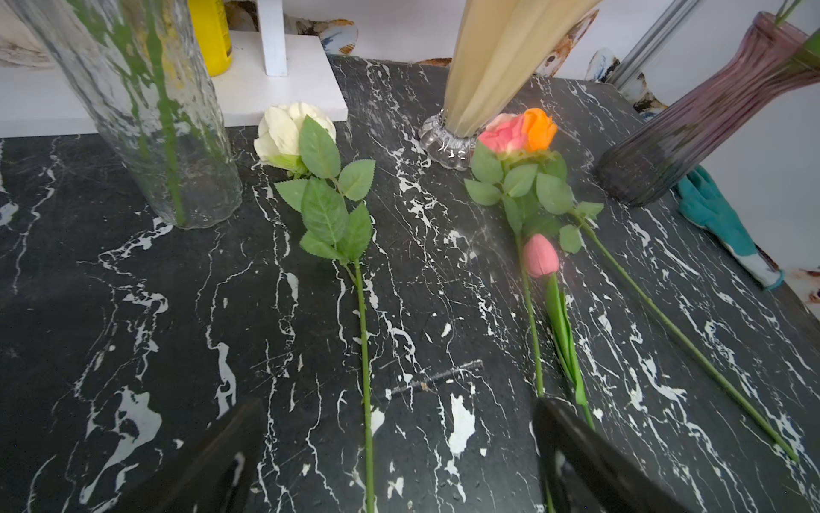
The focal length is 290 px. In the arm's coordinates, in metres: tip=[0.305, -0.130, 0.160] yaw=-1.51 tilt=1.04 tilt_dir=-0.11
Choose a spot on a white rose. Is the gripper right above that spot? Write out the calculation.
White rose: at (295, 133)
Spot straight below the gripper: (347, 426)
Offset right in the picture ≈ -0.079 m
Offset up in the picture ≈ 0.236 m
Picture right, in the arm's axes = (cos(yaw), sin(yaw)) = (cos(-1.51), sin(-1.51)) = (0.061, -0.998)
Picture up, in the arm's axes = (-sin(yaw), cos(yaw)) = (0.998, 0.061)
Move = offset right × picture right + offset up × picture up = -0.079 × (0.061, -0.998) + 0.236 × (0.998, 0.061) = (0.231, 0.093) m
New position = tip + move = (0.305, -0.130) + (0.231, 0.093) = (0.536, -0.037) m
Length of the move = √(0.231² + 0.093²) = 0.249 m
Lined up (within 0.02 m)? 0.249 ≥ 0.02, so no
